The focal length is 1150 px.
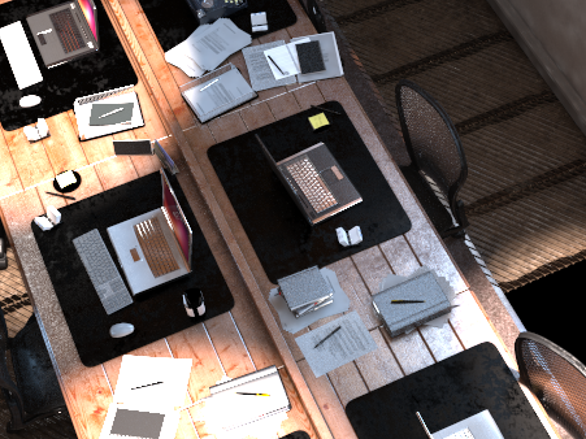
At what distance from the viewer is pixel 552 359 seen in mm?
4408

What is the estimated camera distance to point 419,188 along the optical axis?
5581 mm

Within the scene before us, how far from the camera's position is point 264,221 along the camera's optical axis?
519 centimetres

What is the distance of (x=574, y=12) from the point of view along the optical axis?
19.5 ft

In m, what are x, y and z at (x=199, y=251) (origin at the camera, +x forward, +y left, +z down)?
(5.14, 0.41, 0.14)

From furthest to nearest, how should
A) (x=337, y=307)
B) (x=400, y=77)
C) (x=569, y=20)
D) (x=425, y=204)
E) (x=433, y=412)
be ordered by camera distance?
1. (x=400, y=77)
2. (x=569, y=20)
3. (x=425, y=204)
4. (x=337, y=307)
5. (x=433, y=412)

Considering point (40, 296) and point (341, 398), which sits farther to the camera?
point (40, 296)

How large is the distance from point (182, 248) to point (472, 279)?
1566mm

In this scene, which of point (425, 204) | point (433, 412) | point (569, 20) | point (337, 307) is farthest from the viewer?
point (569, 20)

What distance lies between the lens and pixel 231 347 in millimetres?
4851

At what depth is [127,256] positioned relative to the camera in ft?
16.7

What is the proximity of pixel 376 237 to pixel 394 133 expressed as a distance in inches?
55.0

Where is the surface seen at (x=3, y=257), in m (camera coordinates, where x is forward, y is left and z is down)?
(6.08, 1.49, 0.20)

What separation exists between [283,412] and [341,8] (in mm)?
3094

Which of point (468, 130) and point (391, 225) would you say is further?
point (468, 130)

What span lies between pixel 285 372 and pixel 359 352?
0.32 m

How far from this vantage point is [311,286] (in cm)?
487

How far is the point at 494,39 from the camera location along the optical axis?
6708mm

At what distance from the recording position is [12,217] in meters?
5.35

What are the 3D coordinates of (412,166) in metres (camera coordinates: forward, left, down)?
(5.69, -0.59, -0.26)

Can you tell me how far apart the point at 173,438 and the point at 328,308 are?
2.78 feet

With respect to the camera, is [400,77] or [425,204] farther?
[400,77]

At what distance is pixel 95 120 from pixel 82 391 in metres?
1.43
